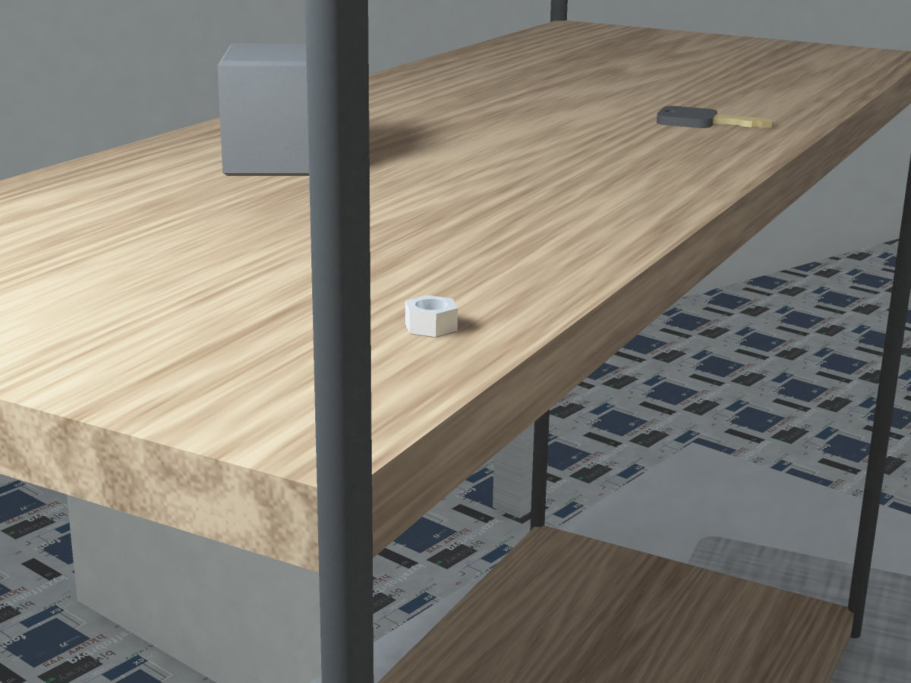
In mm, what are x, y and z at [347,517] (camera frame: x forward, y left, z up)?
(202, 16, -26)

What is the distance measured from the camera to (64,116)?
266.2 centimetres

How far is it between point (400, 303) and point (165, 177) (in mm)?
123

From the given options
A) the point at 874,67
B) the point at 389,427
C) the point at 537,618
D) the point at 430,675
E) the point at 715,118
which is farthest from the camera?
the point at 537,618

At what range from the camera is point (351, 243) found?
18.7 cm

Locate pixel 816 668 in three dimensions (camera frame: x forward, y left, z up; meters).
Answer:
(0.653, -0.173, -0.157)

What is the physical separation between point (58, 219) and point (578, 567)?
0.457 m

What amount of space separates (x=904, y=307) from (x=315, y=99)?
20.15 inches

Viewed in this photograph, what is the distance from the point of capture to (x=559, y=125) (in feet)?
1.475

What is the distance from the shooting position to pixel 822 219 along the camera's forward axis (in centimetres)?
426.4

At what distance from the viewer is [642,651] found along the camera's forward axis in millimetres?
664

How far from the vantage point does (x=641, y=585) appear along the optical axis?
2.364ft

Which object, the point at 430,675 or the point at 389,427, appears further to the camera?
the point at 430,675

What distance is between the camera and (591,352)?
0.288m

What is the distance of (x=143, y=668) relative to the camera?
2221 mm

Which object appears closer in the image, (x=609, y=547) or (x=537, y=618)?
(x=537, y=618)

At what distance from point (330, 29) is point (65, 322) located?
0.393ft

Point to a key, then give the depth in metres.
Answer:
(704, 118), 0.449 metres
